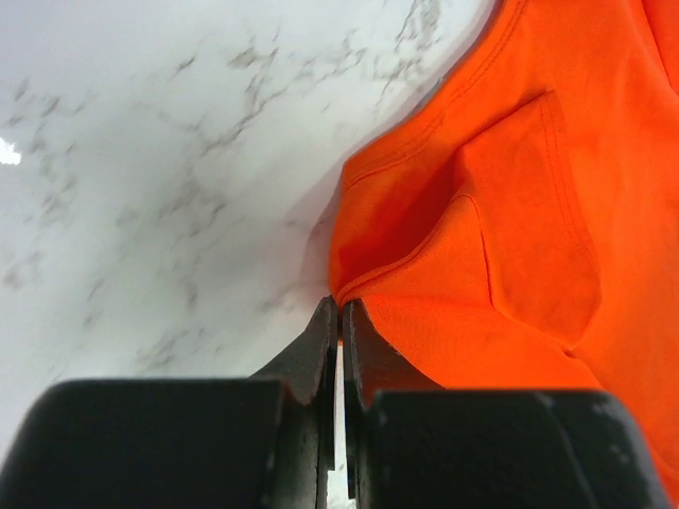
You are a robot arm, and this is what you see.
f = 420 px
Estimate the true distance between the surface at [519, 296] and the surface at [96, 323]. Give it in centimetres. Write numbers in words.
Twenty centimetres
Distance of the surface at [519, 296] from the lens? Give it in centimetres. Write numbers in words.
Twenty-two centimetres
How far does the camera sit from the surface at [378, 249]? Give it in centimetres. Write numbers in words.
Eighteen centimetres
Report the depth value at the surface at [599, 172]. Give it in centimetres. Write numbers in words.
Twenty-five centimetres
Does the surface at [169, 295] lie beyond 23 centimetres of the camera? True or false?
False
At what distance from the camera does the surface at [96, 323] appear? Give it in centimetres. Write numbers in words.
Thirteen centimetres
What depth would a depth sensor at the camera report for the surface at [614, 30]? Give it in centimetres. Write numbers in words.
Twenty-four centimetres
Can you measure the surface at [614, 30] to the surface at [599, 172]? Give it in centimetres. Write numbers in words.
Eight centimetres
